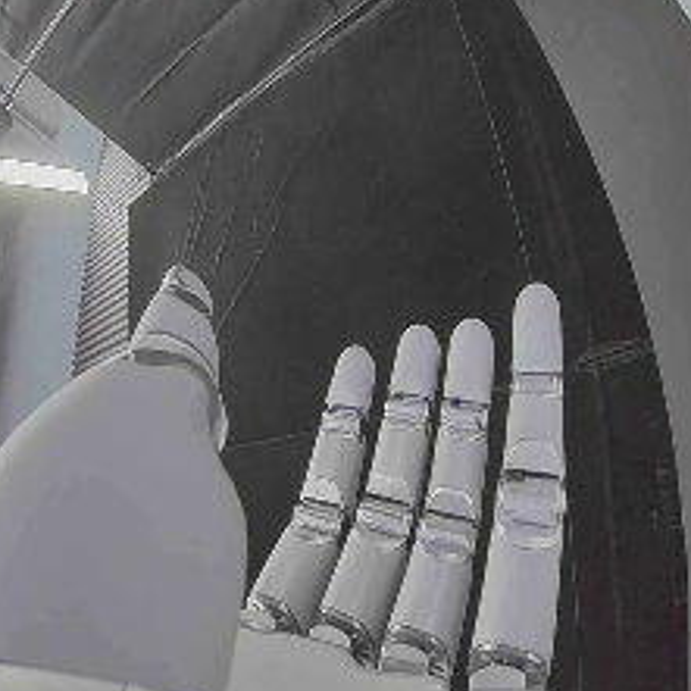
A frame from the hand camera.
Q1. is the surface at x=136, y=51 behind the surface at x=426, y=295 depth-wise
(A) No
(B) Yes
A1. B

Q2. The surface at x=195, y=39 — depth?
(A) 352.8 cm
(B) 158.6 cm
(C) 106.3 cm
(D) 236.5 cm
A2. C

Q3. Give the 3D distance separating the surface at x=426, y=295 and the surface at x=186, y=1.
(A) 54.5 cm
(B) 89.4 cm
A3. B

Q4. Please tell me the depth of the surface at x=479, y=151 as seen from the camera.
(A) 169.6 cm
(B) 84.4 cm
(C) 340.6 cm
(D) 684.1 cm
A4. B

Q5. I'd like the distance from the camera to the surface at x=186, y=1.
(A) 69.6 cm
(B) 97.6 cm
A5. B

Q6. Which of the surface at x=245, y=64 and the surface at x=7, y=301 is at the front, depth-wise?
(A) the surface at x=7, y=301
(B) the surface at x=245, y=64
A6. B

Q7. how far is the surface at x=195, y=39 from the surface at x=245, y=64 in real life
(A) 8.8 cm
(B) 16.6 cm
A7. B

Q8. How much distance lies between the surface at x=7, y=301 and the surface at x=136, y=51, point to point?
(A) 122.9 cm
(B) 60.2 cm
A8. A

